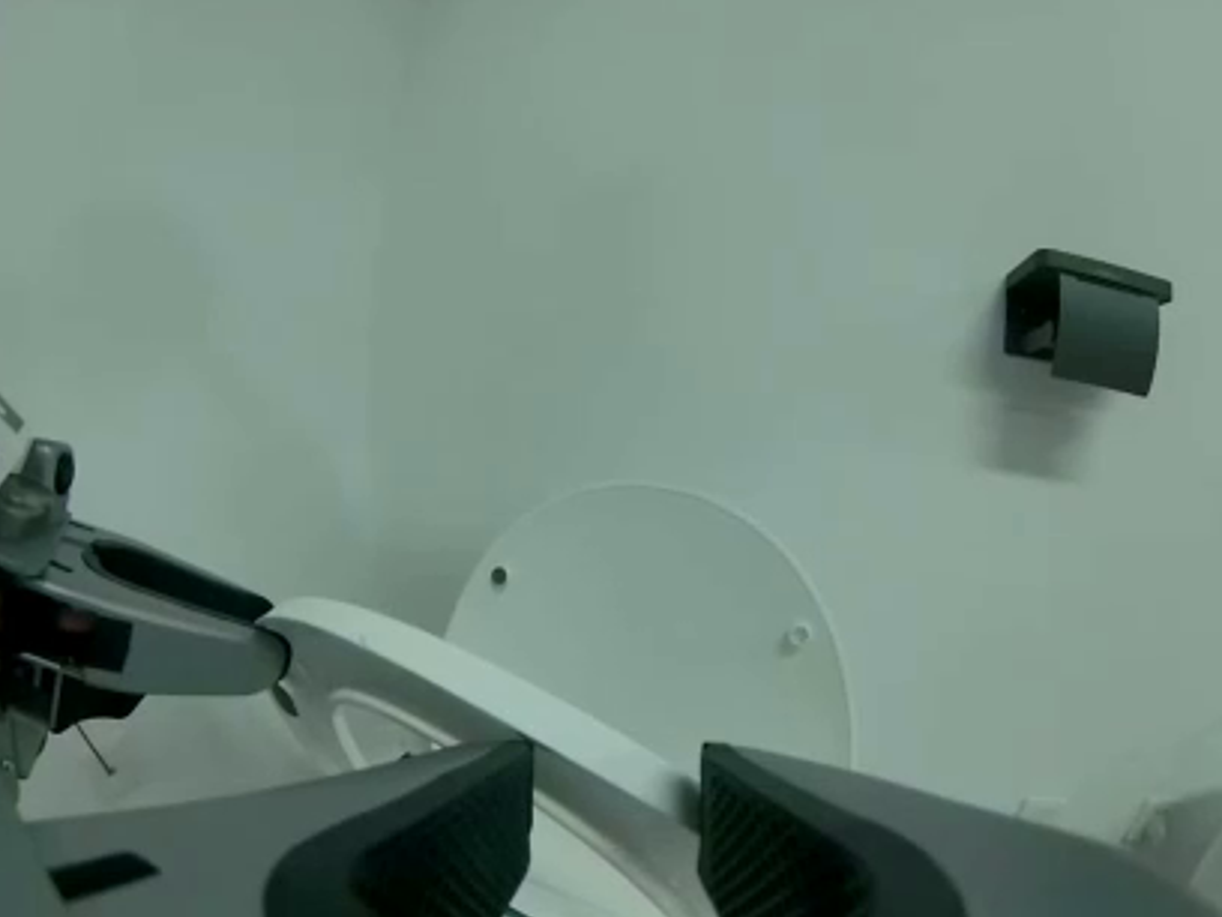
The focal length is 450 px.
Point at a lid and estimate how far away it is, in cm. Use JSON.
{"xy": [639, 603], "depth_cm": 34.5}
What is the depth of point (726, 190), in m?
0.51
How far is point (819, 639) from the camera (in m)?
0.29
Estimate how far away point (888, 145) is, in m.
0.42
